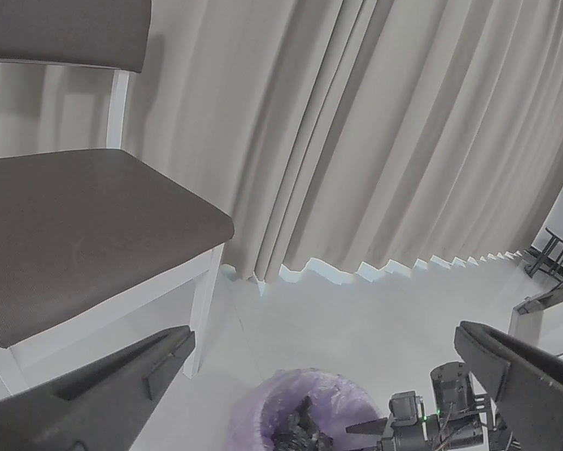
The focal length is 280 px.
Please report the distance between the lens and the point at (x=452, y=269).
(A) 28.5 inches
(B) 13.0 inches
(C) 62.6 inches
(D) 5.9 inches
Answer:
(C) 62.6 inches
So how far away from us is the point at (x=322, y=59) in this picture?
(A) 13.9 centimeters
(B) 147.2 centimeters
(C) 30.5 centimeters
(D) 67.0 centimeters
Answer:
(D) 67.0 centimeters
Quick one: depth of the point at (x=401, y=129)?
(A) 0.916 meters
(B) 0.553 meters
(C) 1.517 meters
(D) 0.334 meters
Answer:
(A) 0.916 meters
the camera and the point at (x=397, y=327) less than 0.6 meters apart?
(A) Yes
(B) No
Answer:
(B) No
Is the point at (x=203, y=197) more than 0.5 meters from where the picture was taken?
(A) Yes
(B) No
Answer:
(A) Yes
